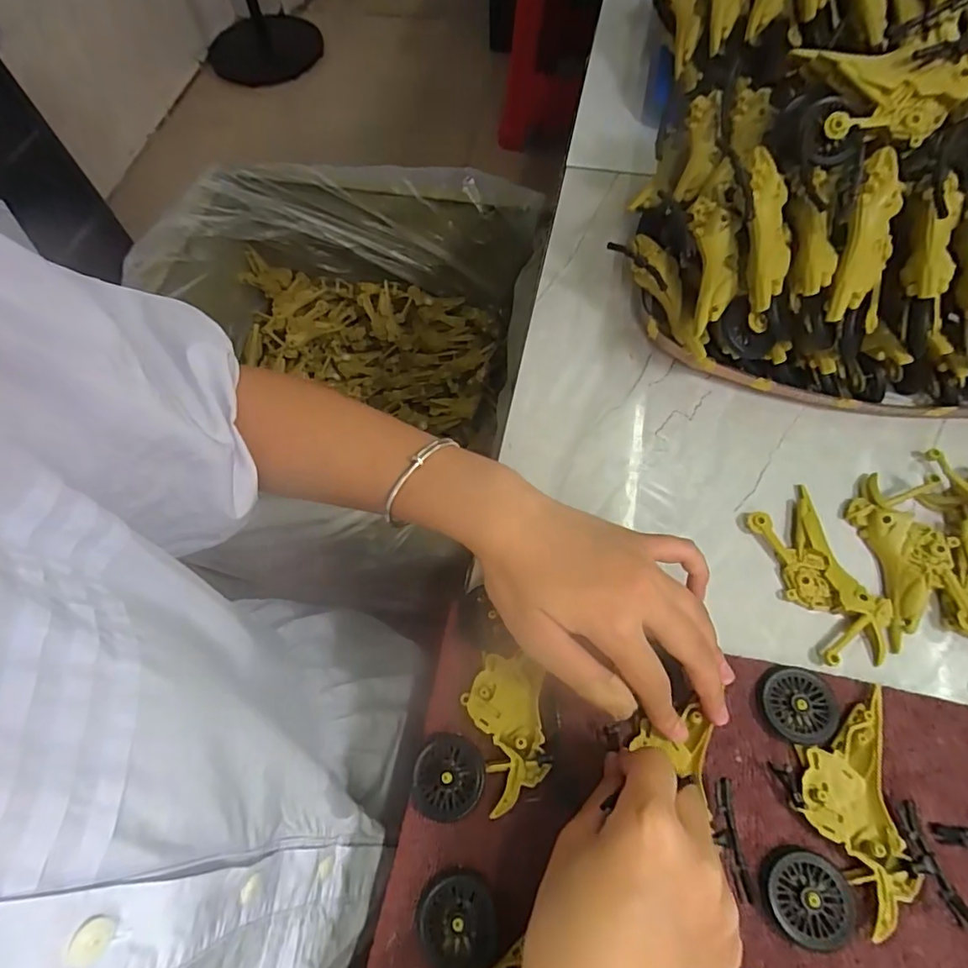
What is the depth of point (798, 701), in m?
0.281
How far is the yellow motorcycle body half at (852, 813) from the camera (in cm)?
26.3
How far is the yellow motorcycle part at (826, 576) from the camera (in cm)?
31.6
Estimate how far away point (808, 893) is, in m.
0.245
